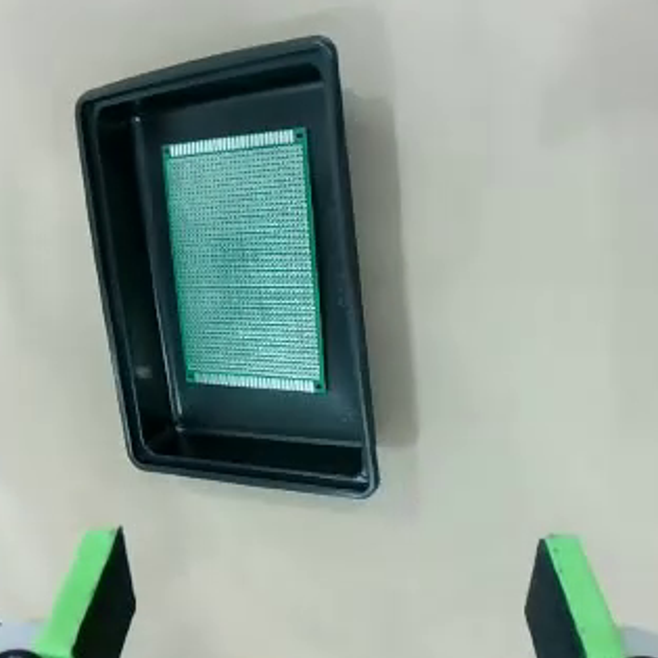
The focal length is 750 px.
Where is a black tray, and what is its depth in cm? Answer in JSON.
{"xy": [205, 431], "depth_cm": 37.9}
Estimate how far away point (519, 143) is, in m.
0.279
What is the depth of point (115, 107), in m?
0.331
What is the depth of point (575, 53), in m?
0.260
